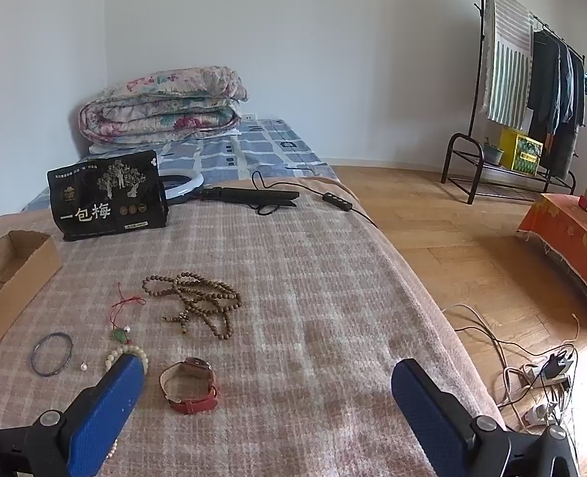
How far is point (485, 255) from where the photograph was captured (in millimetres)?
1139

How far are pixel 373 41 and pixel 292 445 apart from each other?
6.511ft

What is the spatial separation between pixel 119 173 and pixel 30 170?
0.64m

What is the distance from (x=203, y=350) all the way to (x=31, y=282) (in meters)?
0.32

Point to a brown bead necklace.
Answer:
[197, 299]

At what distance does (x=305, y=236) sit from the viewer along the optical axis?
0.52 meters

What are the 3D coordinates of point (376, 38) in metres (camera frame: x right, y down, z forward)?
(0.540, -1.253, 1.510)

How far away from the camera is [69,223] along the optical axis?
464 millimetres

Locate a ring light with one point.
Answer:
[185, 184]

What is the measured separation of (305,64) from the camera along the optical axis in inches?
60.83

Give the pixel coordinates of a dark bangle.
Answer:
[52, 353]

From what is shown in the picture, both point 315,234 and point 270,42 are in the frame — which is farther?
point 270,42

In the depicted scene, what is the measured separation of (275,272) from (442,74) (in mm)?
2034

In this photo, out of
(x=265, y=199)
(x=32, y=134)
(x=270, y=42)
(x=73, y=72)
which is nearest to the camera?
(x=265, y=199)

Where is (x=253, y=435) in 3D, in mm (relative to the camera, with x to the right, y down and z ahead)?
(-33, 179, 229)

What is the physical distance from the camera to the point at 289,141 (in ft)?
3.92

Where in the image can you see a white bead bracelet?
(126, 349)

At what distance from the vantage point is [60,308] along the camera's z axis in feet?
1.09

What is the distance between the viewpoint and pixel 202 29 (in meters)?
1.30

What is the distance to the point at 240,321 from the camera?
350mm

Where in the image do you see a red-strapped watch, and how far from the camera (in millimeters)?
(190,385), 268 millimeters

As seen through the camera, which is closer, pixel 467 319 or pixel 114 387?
pixel 114 387

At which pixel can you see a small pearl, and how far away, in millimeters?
(83,365), 259 millimeters
